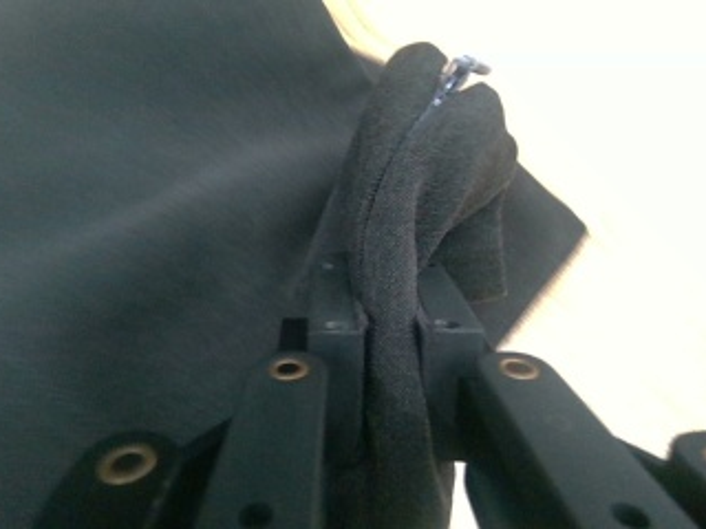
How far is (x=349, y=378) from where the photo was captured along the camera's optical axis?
0.258ft

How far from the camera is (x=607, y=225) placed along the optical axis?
0.146m

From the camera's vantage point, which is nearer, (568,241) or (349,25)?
(568,241)

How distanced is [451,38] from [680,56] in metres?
0.079

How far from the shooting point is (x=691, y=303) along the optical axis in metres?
0.138

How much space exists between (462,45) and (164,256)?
0.411ft

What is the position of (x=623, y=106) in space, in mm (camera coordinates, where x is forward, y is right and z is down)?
(163, 90, -52)

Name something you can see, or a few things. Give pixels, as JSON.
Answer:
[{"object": "cloth", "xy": [404, 241]}]

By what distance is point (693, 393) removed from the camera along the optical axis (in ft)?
0.422

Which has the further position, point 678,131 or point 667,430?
point 678,131

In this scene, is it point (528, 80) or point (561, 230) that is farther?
point (528, 80)

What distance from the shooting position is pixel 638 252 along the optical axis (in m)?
0.143

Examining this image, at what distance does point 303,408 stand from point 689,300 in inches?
4.91

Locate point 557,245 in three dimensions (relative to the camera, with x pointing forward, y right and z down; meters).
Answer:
(0.135, 0.056, -0.005)

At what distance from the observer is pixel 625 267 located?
141 mm

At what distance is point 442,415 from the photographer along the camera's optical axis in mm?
79

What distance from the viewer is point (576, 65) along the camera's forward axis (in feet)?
0.554

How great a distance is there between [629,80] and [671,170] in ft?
0.119
